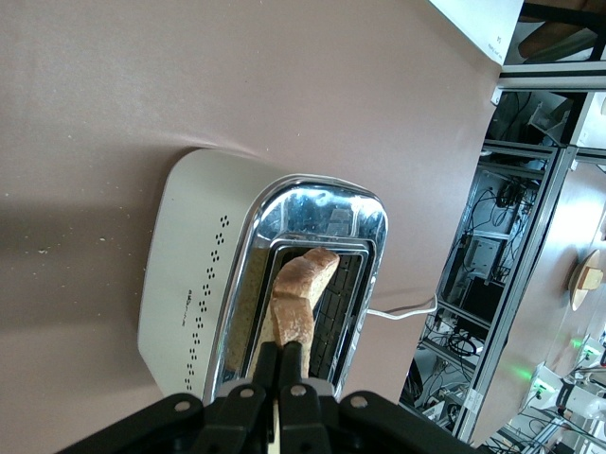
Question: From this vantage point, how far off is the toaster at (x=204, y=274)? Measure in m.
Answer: approx. 0.273 metres

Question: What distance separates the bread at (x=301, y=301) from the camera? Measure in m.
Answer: approx. 0.167 metres

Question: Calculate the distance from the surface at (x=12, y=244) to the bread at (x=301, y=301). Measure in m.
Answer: approx. 0.279 metres

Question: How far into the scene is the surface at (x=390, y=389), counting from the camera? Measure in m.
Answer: approx. 0.816 metres

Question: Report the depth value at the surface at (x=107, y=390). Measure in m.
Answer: approx. 0.393 metres

